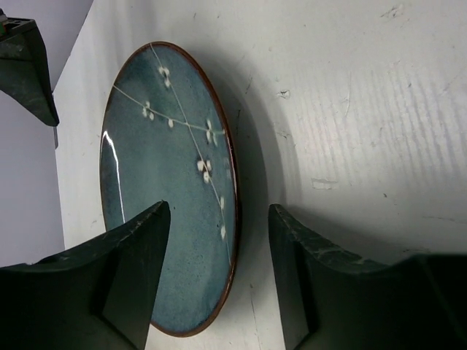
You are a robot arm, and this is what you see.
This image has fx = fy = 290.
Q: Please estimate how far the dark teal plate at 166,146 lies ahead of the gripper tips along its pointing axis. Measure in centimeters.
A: 8.1 cm
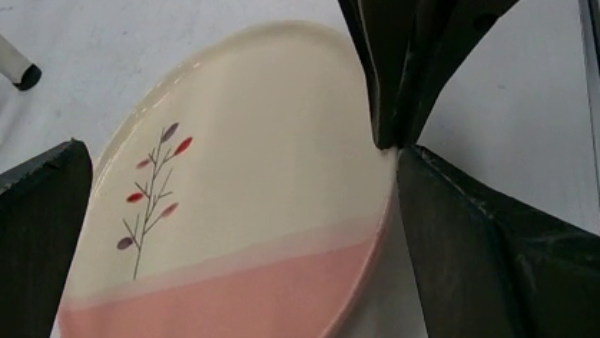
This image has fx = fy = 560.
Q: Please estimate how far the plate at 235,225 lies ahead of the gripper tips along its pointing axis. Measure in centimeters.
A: 5.1 cm
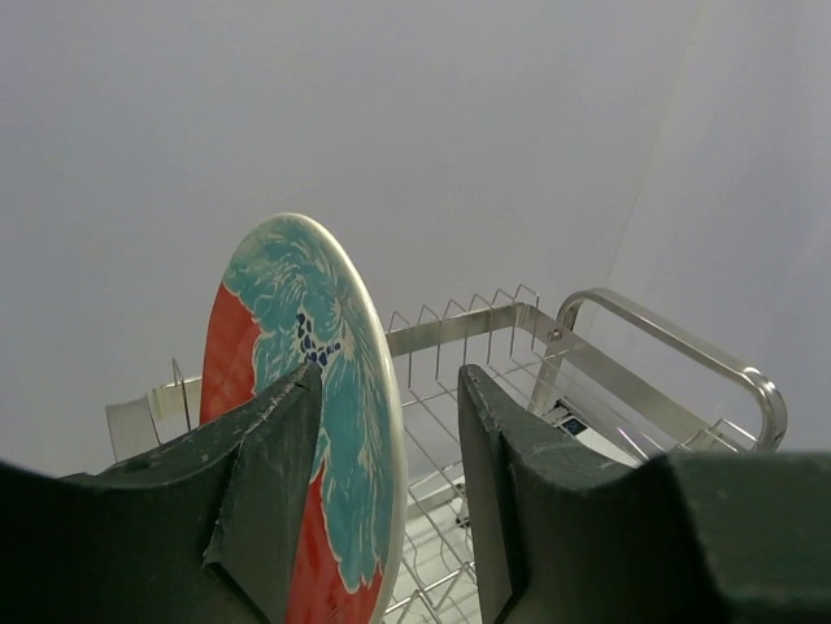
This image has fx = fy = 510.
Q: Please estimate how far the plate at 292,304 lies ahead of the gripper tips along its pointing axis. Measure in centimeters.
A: 9.0 cm
